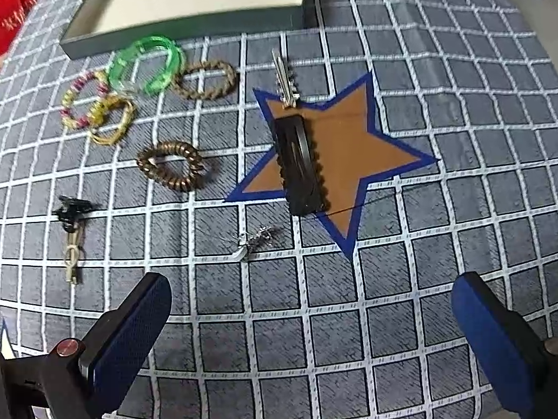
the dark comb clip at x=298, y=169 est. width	2.7 centimeters.
